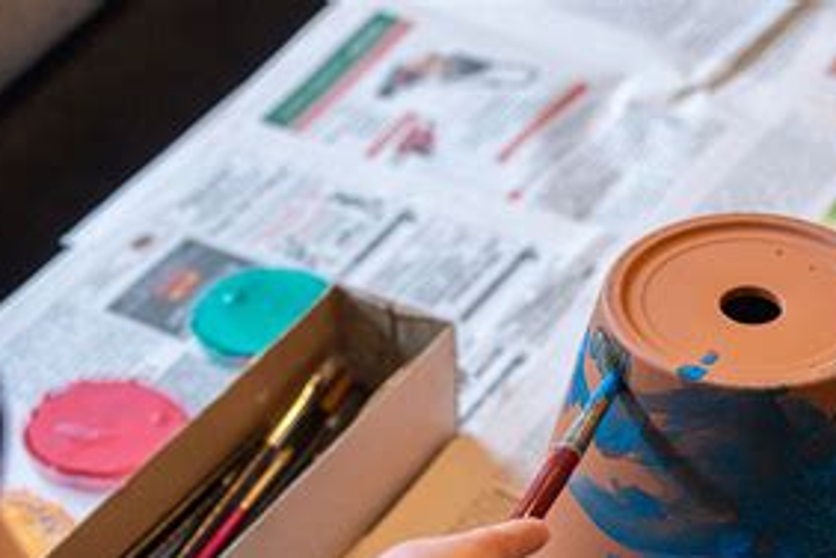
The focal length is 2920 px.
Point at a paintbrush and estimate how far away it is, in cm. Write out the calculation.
Pixel: (576, 431)
Endpoints: (532, 517), (618, 345)
Size in the image = sqrt((618 - 532)^2 + (517 - 345)^2) = 192 px
Physical size ≈ 6.7 cm
Depth = focal length * physical size / size in the image = 2920 * 6.7 / 192 = 101.9 cm
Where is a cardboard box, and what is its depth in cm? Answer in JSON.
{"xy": [303, 503], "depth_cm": 112.5}
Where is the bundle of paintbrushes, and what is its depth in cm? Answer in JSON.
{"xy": [217, 511], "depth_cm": 114.0}
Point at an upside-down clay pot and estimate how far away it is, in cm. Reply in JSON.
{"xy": [748, 535], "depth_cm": 101.9}
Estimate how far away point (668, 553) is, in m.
1.029
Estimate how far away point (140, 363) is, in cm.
125.1
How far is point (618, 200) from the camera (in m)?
1.339
